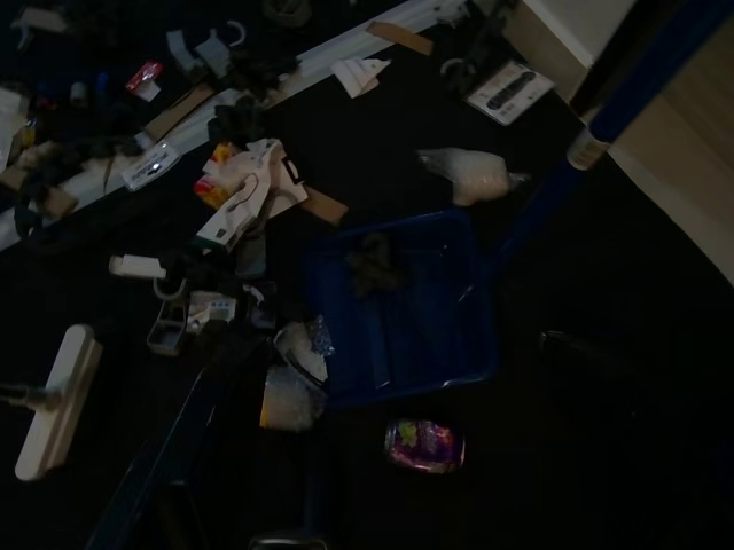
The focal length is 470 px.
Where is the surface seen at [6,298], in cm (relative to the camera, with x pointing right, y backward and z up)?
(-45.5, -58.3, -3.5)

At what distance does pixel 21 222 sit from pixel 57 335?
6.06 inches

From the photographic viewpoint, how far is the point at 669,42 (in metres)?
0.175

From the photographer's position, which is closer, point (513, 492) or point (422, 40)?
point (513, 492)

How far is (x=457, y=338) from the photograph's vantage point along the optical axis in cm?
56.3

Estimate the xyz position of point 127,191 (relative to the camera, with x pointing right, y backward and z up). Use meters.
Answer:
(-0.320, -0.617, 0.105)

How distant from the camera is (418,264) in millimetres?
587

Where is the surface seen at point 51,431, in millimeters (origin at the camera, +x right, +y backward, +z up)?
(-333, -486, -169)

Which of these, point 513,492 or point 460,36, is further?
point 460,36

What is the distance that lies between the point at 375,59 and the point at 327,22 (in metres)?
0.100

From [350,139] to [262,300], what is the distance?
25.5 centimetres

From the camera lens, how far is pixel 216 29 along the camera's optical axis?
0.687 metres

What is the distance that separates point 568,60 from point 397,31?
246 millimetres

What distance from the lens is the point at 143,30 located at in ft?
2.244

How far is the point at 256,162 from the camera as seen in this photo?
0.588 metres

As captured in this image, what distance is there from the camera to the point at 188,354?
0.567 meters

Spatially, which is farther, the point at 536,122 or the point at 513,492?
the point at 536,122

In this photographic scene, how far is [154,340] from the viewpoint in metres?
0.556

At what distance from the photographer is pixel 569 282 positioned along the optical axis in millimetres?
595

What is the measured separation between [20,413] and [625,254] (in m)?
0.777

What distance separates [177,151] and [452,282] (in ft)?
1.344
